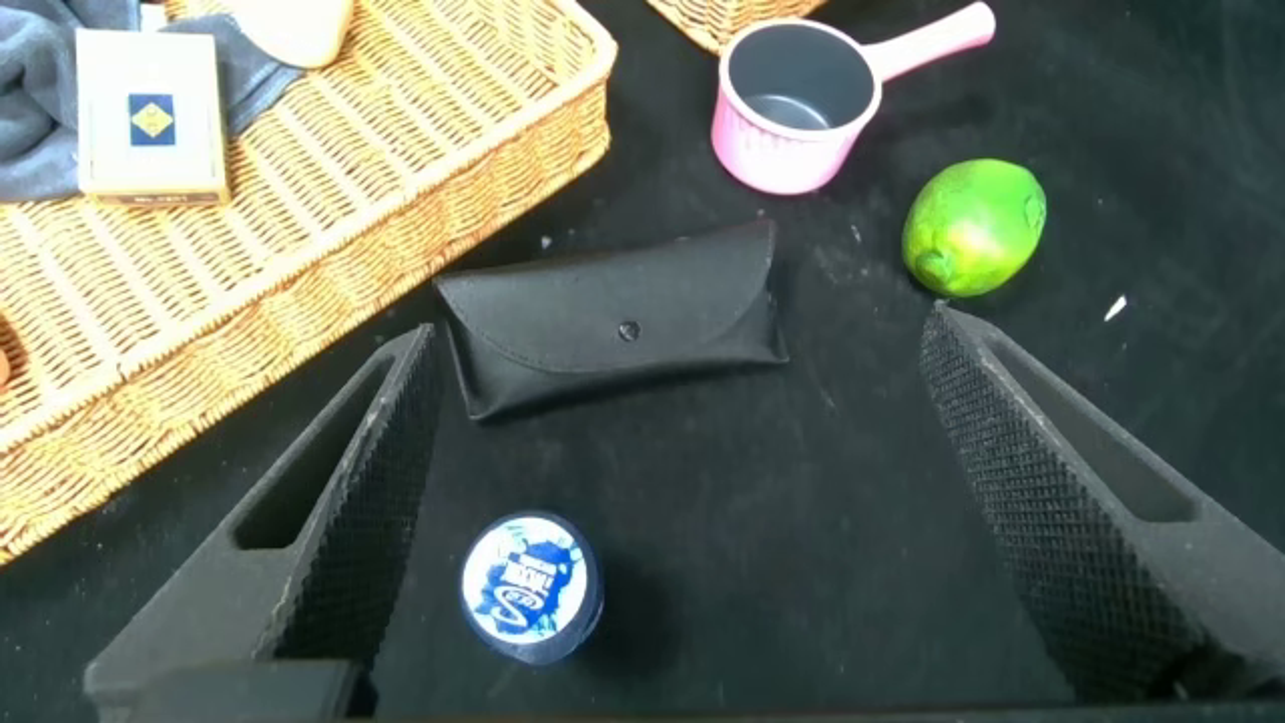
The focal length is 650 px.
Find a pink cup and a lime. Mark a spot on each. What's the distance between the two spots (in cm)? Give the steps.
Pink cup: pixel (800, 77), depth ≈ 38.6 cm
Lime: pixel (974, 223), depth ≈ 31.5 cm
Gap in the image plane ≈ 12.2 cm
Depth gap = 38.6 - 31.5 = 7.1 cm
Distance = √(gap in the image plane² + depth gap²) = √(12.2² + 7.1²) = 14.1 cm
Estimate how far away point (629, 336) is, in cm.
30.8
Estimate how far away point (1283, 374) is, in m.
0.35
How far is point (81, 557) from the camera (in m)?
0.29
